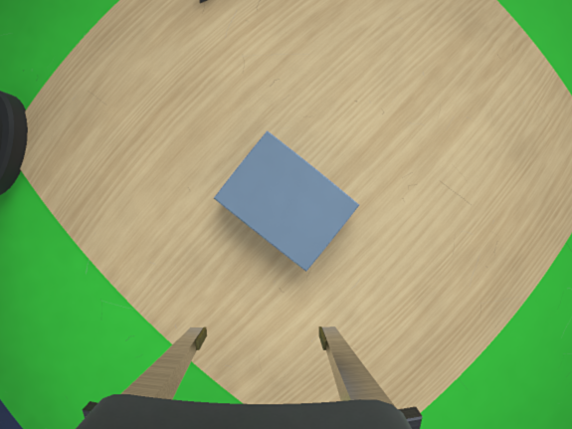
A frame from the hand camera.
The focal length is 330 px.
The box at (286, 201) is how far from the camera? Use m. Leave out the unit.
0.182
The point at (510, 351) is how far from the camera? Use m. Leave out the unit.
0.218
The point at (144, 62) is how far from the camera? Use m. Leave out the unit.
0.201
The point at (313, 346) is how far from the camera? Use m. Leave out the unit.
0.212
The point at (120, 210) is how far from the camera? Use m. Leave out the unit.
0.205
The point at (63, 376) is how far from the camera? Use m. Leave out the unit.
0.213
